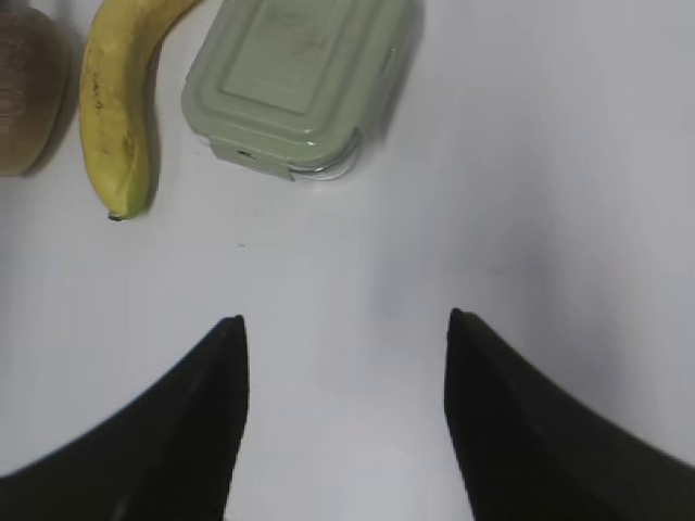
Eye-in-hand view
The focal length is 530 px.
How far should the end effector advance along its axis to be level with the bread at pixel <27, 88>?
1) 23.9 cm
2) 11.6 cm
1
In this picture, the banana at pixel <121, 109> is left of the gripper or right?
1) right
2) left
2
Is it a move to the right to line the TCP up with the lunch box at pixel <299, 81>?
1) Yes
2) No
2
